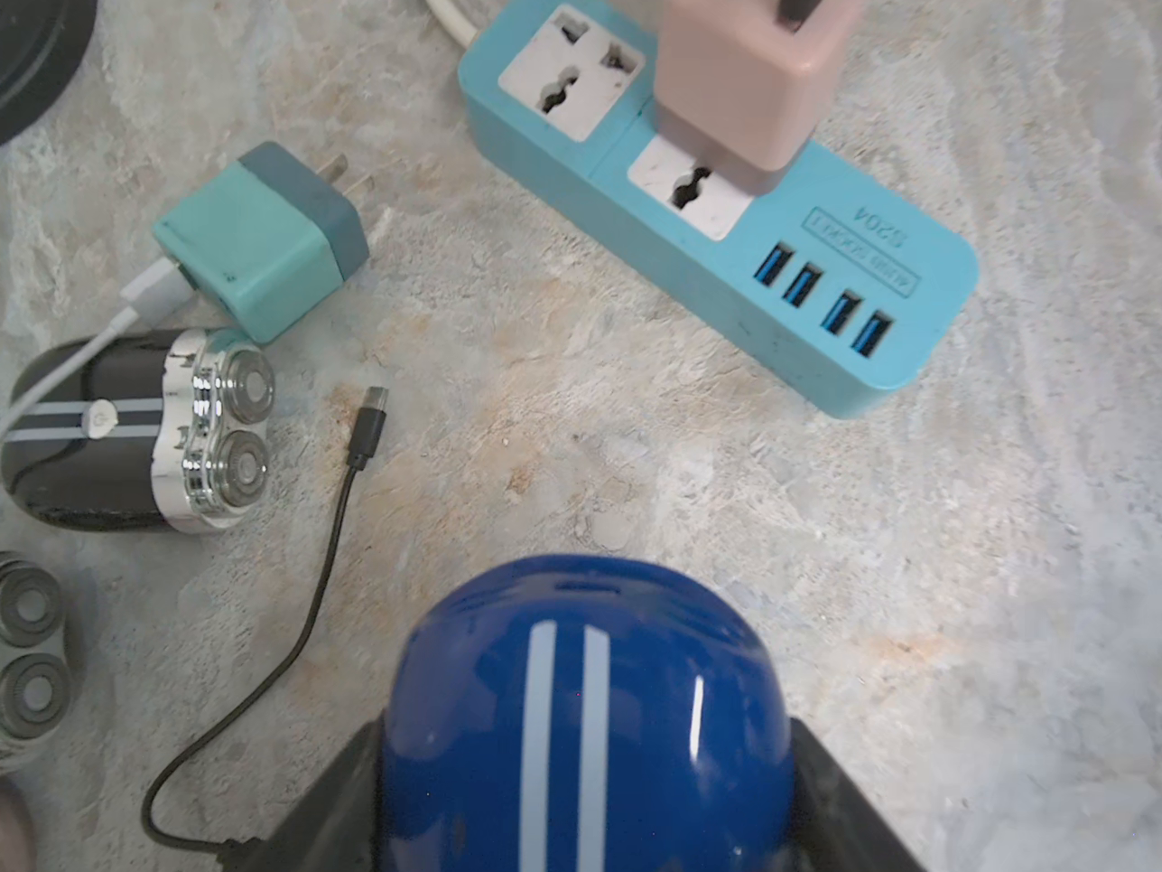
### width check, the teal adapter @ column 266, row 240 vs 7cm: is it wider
no

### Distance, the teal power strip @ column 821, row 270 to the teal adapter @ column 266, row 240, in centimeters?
I get 16cm.

